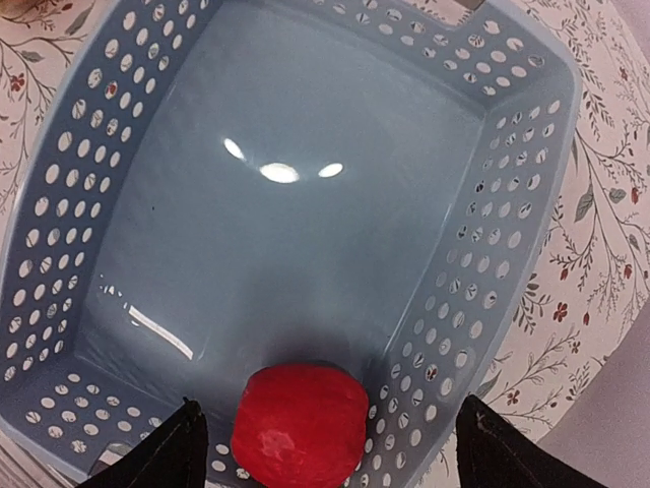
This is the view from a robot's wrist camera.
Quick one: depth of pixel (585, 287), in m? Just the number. 0.236
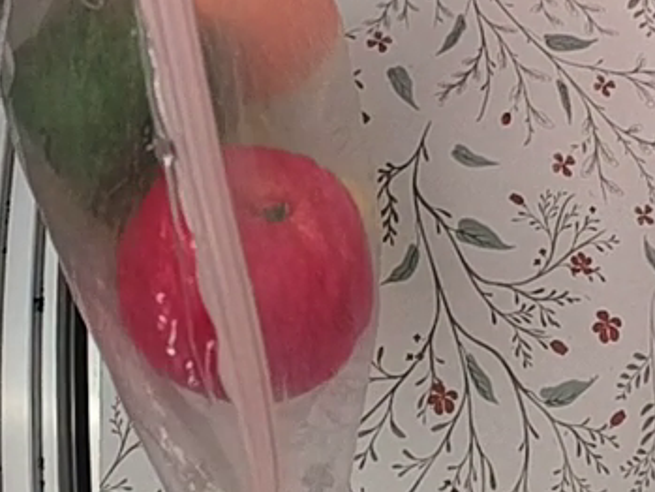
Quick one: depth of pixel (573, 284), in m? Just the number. 0.323
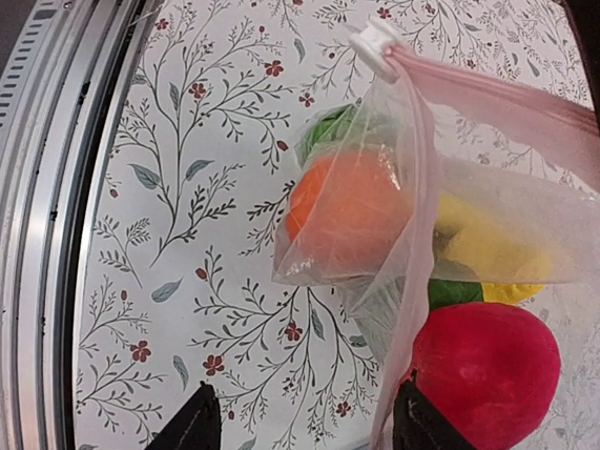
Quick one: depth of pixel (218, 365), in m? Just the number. 0.279
